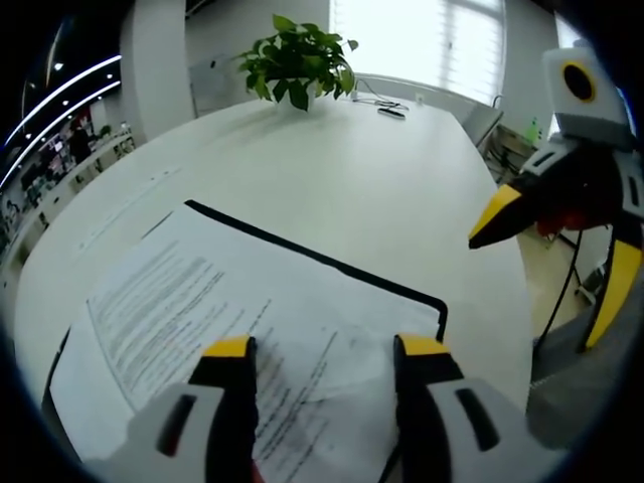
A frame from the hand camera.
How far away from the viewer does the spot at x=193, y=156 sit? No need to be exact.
37 centimetres
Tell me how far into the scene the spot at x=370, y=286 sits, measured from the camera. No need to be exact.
15 centimetres
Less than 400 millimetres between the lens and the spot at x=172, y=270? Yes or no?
yes
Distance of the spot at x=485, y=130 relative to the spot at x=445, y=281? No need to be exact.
70 centimetres
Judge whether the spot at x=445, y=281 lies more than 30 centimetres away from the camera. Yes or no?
no
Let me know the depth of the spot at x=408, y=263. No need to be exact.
18 centimetres
